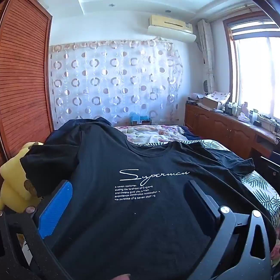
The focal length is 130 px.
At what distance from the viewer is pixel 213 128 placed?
65.48 inches

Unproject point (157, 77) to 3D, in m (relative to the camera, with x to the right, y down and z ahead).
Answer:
(0.305, -1.027, 2.016)

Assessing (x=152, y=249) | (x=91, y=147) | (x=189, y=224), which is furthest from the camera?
(x=91, y=147)

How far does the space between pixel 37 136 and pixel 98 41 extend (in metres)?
1.734

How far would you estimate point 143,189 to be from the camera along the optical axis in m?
0.295

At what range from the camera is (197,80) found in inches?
85.05

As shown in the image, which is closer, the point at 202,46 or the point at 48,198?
the point at 48,198

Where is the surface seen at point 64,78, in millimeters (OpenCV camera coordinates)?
(-1170, -998, 1708)

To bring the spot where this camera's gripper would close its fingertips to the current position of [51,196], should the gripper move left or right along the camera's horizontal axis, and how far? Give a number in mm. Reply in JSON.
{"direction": "left", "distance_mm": 49}

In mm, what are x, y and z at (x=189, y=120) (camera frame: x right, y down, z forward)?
(877, -349, 2230)

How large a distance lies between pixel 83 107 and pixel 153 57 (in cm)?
140.6

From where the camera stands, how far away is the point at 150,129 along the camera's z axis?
1444 mm

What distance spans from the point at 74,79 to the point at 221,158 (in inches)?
83.92

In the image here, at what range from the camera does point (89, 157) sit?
11.40 inches

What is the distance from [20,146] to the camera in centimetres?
59.5

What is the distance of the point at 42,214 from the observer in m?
0.054

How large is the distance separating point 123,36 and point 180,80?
1.211 metres

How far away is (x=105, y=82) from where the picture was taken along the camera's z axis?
189.4 centimetres

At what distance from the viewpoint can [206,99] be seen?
1811 mm

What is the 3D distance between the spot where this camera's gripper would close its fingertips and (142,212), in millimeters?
146

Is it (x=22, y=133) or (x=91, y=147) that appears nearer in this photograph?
(x=91, y=147)

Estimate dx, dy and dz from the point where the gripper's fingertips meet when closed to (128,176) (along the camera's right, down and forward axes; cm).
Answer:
(-1.6, 5.5, 20.6)

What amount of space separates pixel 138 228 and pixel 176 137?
1.179 metres

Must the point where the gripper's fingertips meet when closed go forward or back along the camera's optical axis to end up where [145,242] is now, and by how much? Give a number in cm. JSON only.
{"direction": "forward", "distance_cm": 4.1}

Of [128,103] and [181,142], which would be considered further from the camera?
[128,103]

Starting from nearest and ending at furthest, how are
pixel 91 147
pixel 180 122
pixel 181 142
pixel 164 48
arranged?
pixel 91 147 < pixel 181 142 < pixel 164 48 < pixel 180 122

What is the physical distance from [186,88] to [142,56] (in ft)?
3.144
